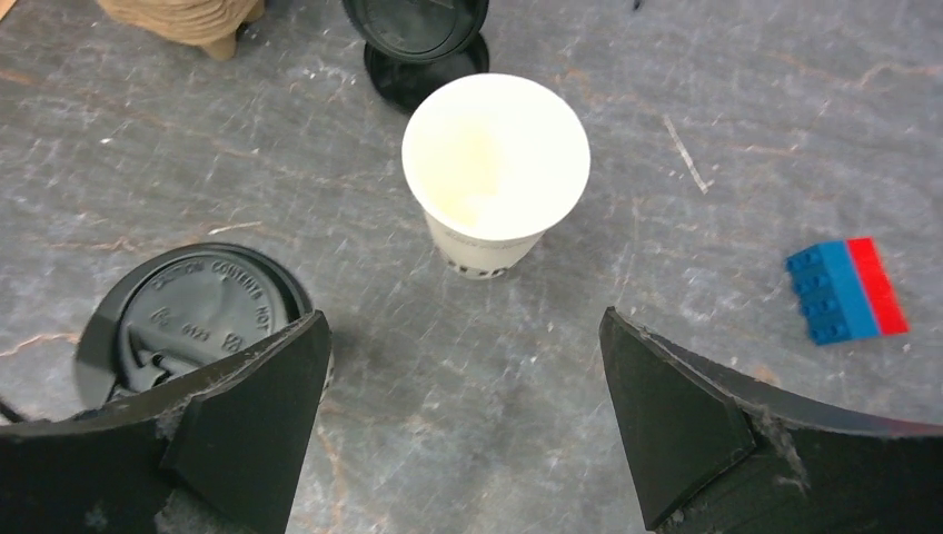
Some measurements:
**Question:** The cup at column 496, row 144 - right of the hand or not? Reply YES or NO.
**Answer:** YES.

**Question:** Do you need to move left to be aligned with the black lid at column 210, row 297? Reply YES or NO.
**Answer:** YES.

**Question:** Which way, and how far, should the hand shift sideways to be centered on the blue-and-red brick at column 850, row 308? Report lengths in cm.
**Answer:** 24.0 to the right

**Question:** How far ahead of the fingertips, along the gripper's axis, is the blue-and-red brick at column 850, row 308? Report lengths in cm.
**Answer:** 8.7

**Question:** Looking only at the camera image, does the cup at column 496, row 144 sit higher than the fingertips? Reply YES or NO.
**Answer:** YES.

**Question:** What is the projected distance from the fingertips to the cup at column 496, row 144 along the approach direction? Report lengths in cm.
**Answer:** 11.0

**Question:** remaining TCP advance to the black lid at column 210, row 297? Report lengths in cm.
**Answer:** 3.1

